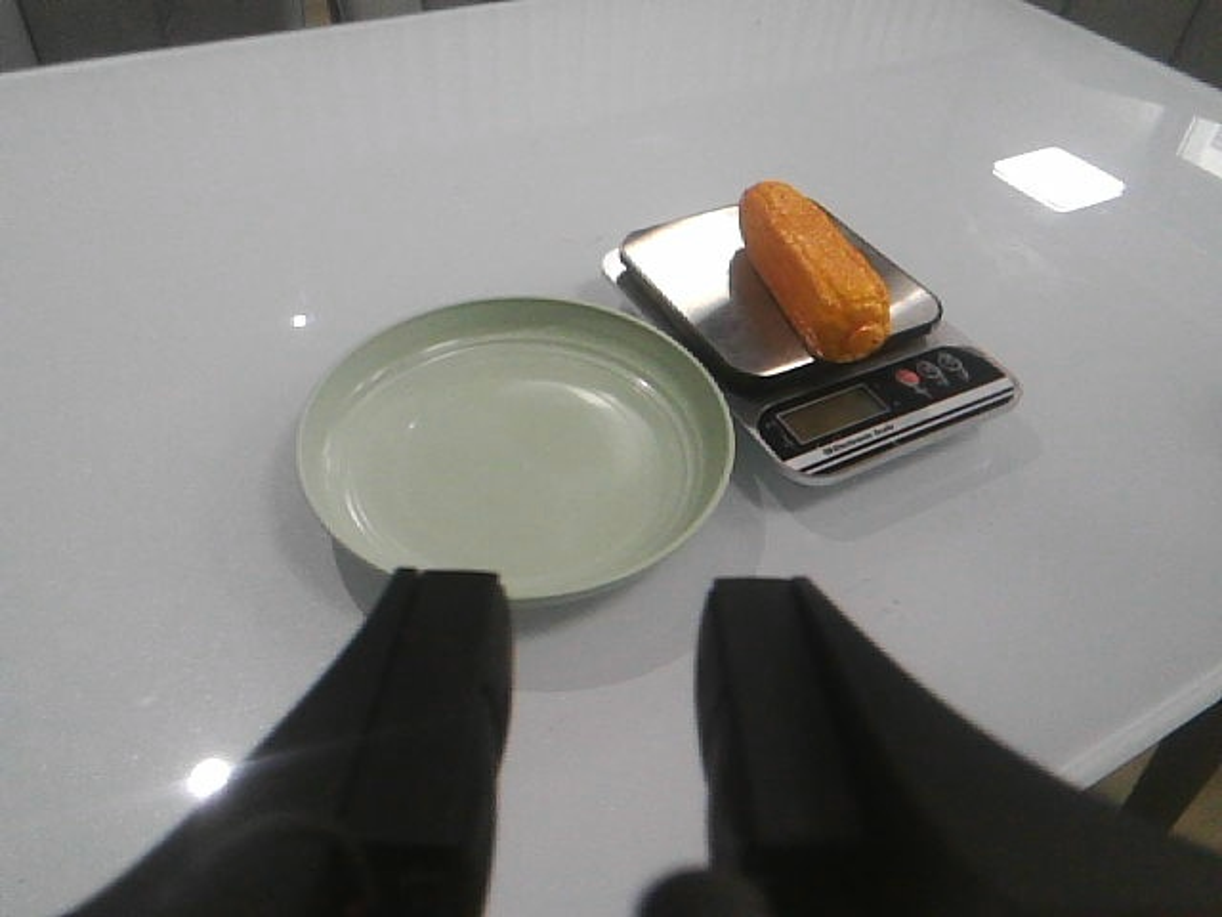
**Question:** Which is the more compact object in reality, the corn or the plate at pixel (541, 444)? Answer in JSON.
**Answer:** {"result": "corn"}

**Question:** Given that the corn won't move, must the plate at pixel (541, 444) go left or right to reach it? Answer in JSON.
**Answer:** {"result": "right"}

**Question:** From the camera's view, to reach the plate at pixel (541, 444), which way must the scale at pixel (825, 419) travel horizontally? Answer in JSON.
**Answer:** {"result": "left"}

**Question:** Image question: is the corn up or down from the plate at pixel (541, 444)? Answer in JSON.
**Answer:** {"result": "up"}

